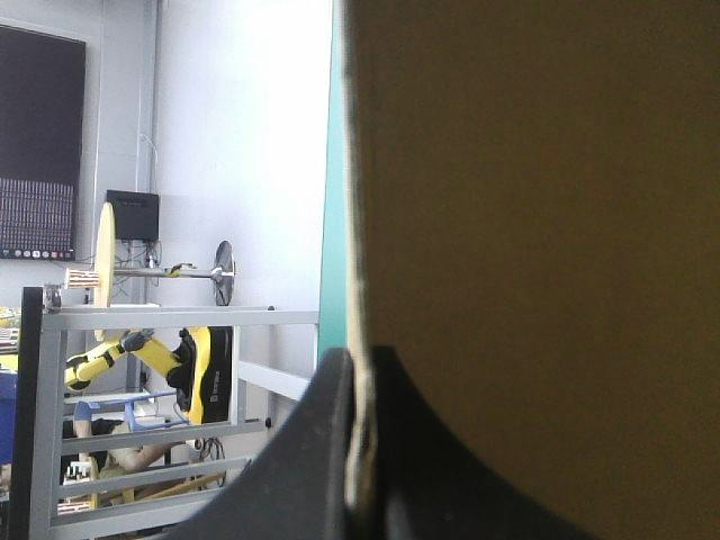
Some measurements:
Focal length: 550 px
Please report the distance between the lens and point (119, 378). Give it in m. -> About 5.432 metres from the camera.
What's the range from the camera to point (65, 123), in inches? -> Point (65, 123) sits about 208.5 inches away.
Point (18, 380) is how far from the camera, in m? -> Roughly 1.705 metres.
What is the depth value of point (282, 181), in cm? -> 325.6 centimetres from the camera.
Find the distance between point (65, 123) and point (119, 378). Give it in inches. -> About 98.1 inches.
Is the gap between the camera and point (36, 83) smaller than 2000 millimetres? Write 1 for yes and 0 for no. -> 0
